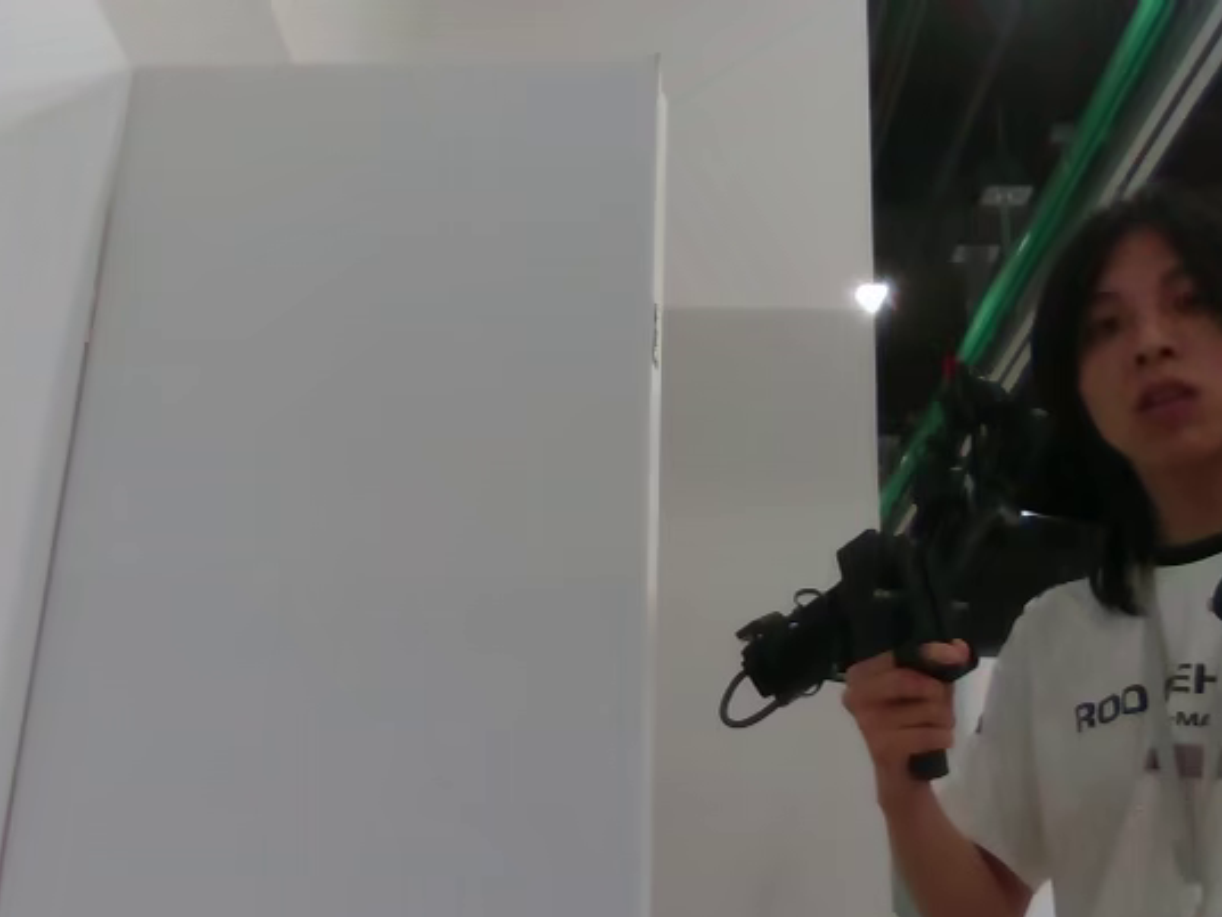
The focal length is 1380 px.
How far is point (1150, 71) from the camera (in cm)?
326.5
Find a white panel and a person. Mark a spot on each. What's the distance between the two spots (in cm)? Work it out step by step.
White panel: pixel (365, 571), depth ~ 88.1 cm
Person: pixel (1131, 685), depth ~ 100.8 cm
Gap across the image ~ 54.5 cm
Depth gap = 100.8 - 88.1 = 12.7 cm
Straight-line distance = sqrt(gap across the image**2 + depth gap**2) = sqrt(54.5**2 + 12.7**2) = 56.0 cm
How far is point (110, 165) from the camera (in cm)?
100.3
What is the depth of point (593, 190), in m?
0.958
